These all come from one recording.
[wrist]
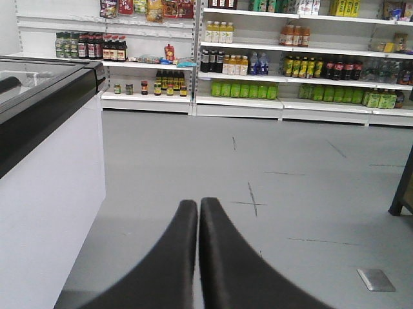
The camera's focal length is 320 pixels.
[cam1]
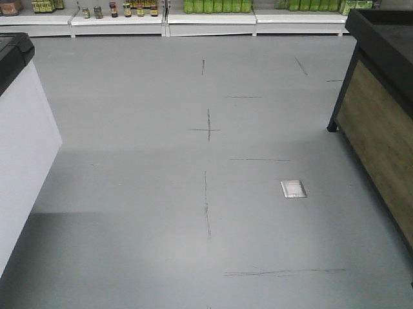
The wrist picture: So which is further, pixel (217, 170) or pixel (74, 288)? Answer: pixel (217, 170)
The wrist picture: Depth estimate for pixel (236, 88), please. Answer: 10.8 feet
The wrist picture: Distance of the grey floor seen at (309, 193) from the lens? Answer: 6.4 feet
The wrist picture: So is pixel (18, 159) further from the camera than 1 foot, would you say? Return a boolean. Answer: true
